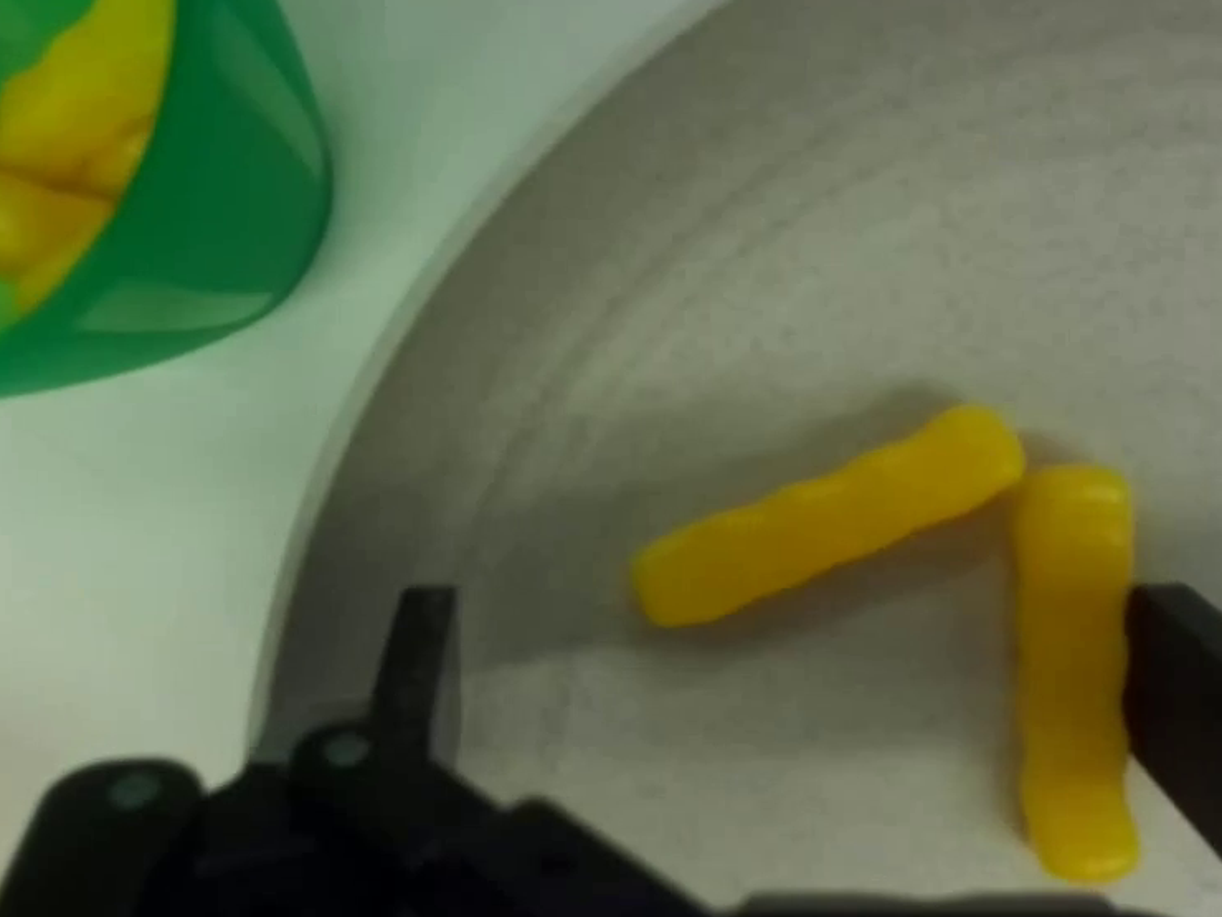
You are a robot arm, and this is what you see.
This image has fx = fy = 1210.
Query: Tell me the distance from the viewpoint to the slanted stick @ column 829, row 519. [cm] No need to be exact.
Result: It's about 16 cm away.
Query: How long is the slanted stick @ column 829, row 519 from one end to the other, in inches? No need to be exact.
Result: 2 in.
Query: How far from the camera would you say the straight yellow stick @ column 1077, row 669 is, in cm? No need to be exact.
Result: 16 cm or so.
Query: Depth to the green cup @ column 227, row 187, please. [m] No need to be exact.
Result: It's about 0.13 m away.
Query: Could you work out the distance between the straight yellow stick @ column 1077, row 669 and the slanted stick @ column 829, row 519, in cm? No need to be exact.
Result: ~4 cm
